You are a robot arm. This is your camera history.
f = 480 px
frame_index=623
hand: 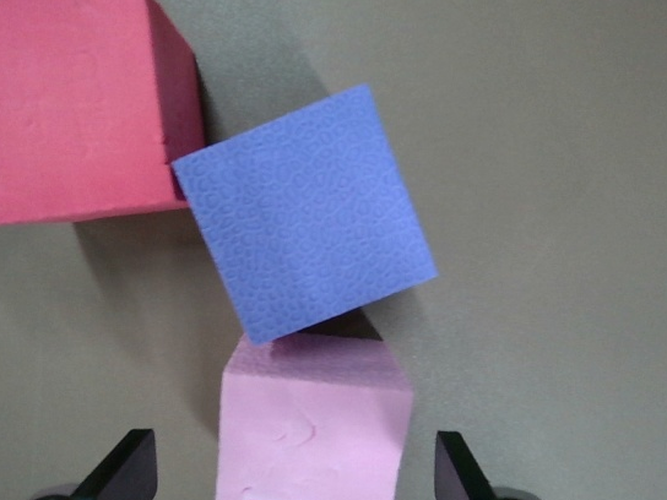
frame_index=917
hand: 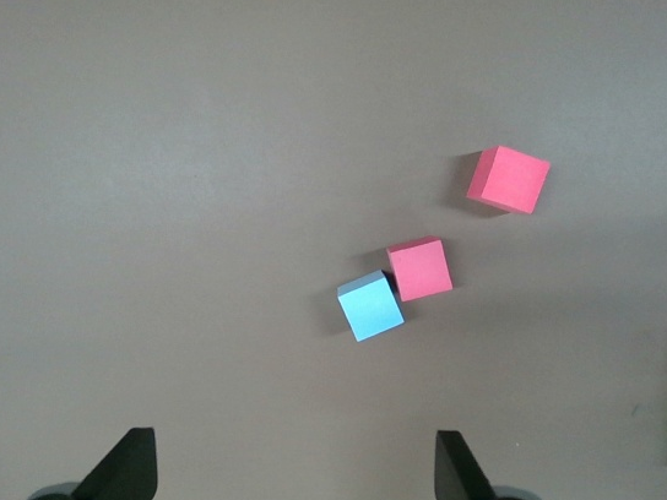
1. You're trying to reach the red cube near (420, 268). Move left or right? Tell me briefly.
It's right for the red cube near (420, 268).
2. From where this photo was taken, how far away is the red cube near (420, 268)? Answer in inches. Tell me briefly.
I'd estimate 21.6 in.
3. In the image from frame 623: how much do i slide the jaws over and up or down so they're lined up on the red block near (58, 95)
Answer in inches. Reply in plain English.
Needs 2.5 in to the left and 4.6 in up to point at the red block near (58, 95).
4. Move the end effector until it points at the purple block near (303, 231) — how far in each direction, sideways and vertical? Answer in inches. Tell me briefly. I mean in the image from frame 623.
I'd say 0.2 in to the right and 3.1 in up.
